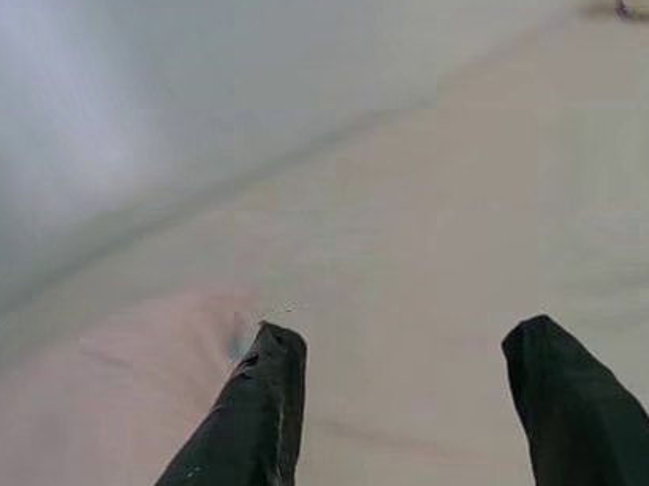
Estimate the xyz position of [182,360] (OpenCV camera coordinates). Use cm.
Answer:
(-12.0, 10.0, 55.0)

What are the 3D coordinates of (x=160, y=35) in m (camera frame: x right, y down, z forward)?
(-0.223, -0.282, 0.907)

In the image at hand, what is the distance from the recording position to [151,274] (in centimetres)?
86.6

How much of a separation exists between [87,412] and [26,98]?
550 mm

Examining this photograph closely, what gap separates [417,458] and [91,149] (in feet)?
2.121

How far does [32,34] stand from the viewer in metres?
0.857

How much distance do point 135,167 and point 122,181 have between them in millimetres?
28

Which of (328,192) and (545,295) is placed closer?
(545,295)

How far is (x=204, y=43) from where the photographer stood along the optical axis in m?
0.931

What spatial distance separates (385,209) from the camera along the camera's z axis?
32.82 inches

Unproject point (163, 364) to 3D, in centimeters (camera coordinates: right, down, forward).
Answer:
(-13.2, 10.1, 53.4)

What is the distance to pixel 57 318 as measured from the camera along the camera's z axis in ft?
2.798

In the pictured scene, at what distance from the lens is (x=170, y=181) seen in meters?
0.982

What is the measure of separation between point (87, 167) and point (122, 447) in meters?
0.577

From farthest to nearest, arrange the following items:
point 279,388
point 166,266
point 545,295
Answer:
1. point 166,266
2. point 545,295
3. point 279,388

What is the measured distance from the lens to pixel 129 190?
96.4 centimetres

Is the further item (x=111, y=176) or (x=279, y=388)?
(x=111, y=176)

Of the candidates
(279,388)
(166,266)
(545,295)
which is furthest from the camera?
(166,266)

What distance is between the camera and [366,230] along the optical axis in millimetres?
811

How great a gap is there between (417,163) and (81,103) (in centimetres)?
46.5

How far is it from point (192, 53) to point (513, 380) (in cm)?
89.8

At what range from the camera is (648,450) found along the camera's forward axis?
0.232ft
